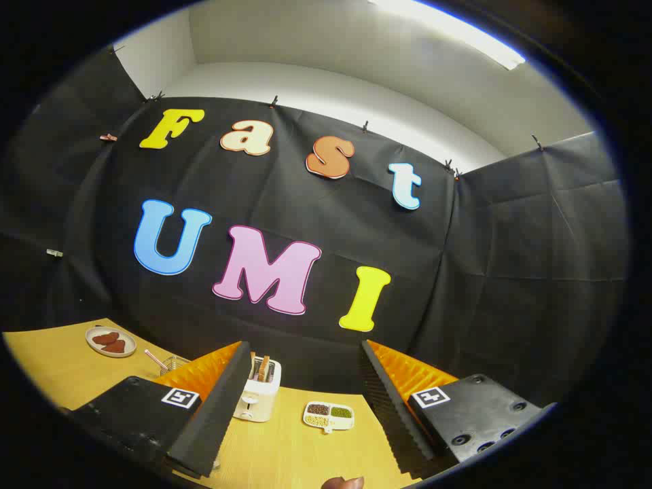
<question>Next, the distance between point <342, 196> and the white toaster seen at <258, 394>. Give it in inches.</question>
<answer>32.6 inches</answer>
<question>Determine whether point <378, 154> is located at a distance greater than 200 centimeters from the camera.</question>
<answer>no</answer>
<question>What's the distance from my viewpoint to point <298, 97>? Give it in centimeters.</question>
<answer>109.5 centimeters</answer>
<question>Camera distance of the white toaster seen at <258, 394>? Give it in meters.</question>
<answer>0.373 meters</answer>
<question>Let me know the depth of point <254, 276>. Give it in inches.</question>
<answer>29.7 inches</answer>
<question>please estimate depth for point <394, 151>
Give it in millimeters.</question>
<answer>1006 millimeters</answer>
